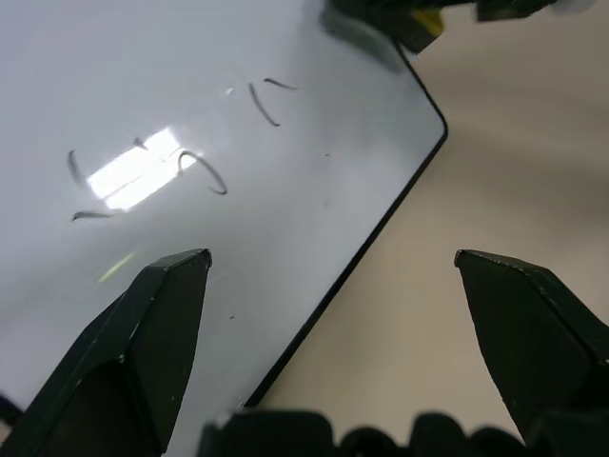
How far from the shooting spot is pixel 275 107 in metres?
0.198

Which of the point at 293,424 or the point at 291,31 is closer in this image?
the point at 293,424

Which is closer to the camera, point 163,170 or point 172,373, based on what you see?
point 172,373

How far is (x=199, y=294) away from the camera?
9.4cm

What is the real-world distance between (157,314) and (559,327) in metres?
0.071

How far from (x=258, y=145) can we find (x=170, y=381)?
5.47 inches

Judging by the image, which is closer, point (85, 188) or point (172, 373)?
point (172, 373)

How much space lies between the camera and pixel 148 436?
0.215ft

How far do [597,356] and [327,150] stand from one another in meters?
0.172

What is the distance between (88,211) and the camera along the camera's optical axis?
0.143 meters

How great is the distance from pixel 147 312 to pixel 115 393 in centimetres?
1.3

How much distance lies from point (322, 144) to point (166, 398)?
0.548ft

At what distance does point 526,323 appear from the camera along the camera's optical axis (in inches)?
2.88

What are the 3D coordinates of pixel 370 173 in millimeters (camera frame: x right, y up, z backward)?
(41, 35, -230)

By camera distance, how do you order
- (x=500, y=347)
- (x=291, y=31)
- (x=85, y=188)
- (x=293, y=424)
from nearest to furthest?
(x=293, y=424) < (x=500, y=347) < (x=85, y=188) < (x=291, y=31)

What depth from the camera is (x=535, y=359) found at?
0.071 meters

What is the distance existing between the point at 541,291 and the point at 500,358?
0.021m

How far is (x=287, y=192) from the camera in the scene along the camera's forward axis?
7.73 inches

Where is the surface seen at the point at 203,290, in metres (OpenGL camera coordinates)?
(-0.026, -0.016, -0.098)

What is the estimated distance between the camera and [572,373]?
6.2 centimetres

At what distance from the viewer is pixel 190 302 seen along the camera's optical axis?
0.087 metres

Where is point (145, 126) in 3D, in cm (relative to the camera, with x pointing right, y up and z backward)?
(-6.9, 4.5, -16.1)

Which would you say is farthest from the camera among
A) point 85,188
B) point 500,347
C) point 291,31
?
point 291,31
